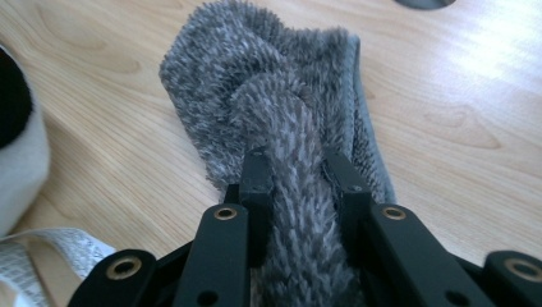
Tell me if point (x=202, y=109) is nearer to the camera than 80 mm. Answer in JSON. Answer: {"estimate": false}
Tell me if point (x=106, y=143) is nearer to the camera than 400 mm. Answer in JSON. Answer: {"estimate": true}
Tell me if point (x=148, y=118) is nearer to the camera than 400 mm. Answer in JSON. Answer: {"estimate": true}
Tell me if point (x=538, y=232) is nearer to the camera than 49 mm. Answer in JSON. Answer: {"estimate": false}
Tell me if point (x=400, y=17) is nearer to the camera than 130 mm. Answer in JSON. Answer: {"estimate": false}
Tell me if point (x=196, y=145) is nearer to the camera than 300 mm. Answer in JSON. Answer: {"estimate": true}
